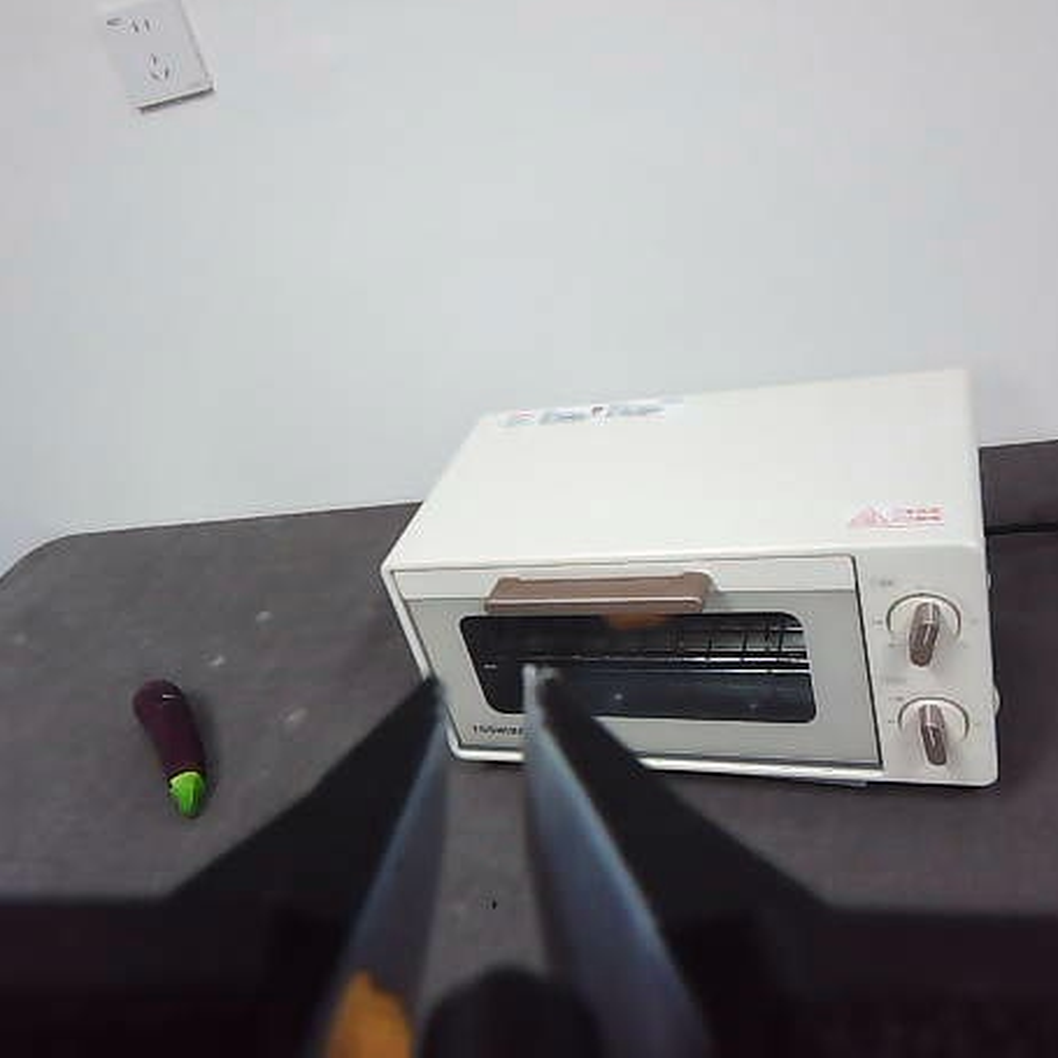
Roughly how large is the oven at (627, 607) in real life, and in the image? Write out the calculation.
Actual size ~ 35.7 cm
Edges: (402, 626), (986, 577)
Size in the image = sqrt((986 - 402)**2 + (626 - 577)**2) = 586 px
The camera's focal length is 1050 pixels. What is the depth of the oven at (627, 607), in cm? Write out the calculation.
Depth = focal length * actual size / size in the image = 1050 * 35.7 / 586 = 64.0 cm
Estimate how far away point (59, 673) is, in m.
1.051
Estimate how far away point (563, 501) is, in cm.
68.9
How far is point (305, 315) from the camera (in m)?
1.080
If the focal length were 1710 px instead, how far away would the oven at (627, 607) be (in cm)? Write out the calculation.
Depth = focal length * actual size / size in the image = 1710 * 35.7 / 586 = 104.2 cm
